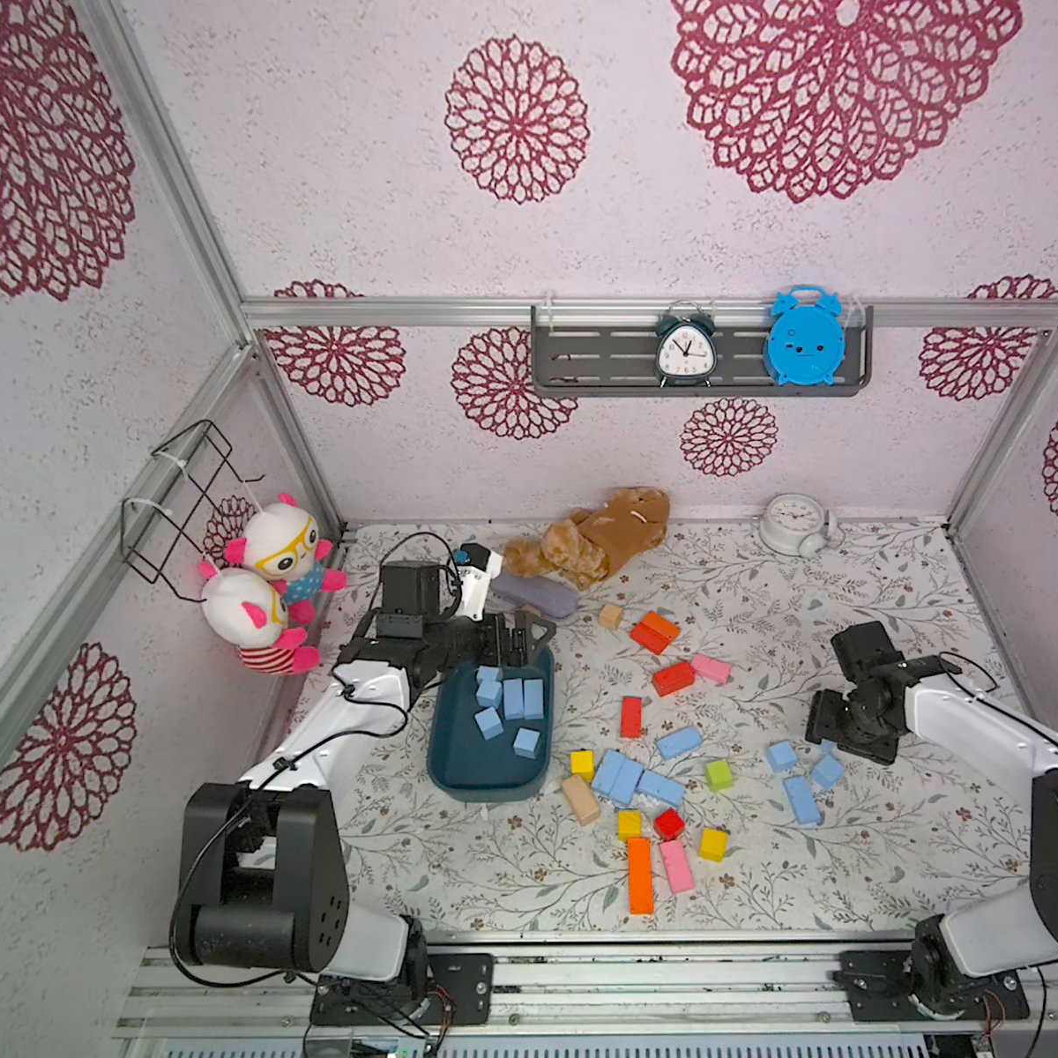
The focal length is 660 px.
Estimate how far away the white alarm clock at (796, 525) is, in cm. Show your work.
Physical size ≈ 14.0 cm
Opposite edges: (770, 499), (822, 551)
Apparent size = √((822 − 770)² + (551 − 499)²) = 74 px
Depth = focal length × physical size ÷ apparent size = 660 × 14.0 ÷ 74 = 124.9 cm
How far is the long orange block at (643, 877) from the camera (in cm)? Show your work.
Physical size ≈ 9.3 cm
Opposite edges: (643, 838), (643, 916)
Apparent size = 916 − 838 = 78 px
Depth = focal length × physical size ÷ apparent size = 660 × 9.3 ÷ 78 = 78.7 cm
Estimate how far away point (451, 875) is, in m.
0.841
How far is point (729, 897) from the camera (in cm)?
82.3
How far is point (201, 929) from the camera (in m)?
0.436
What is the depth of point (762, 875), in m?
0.841
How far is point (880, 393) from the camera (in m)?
1.081
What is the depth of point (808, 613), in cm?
111.4
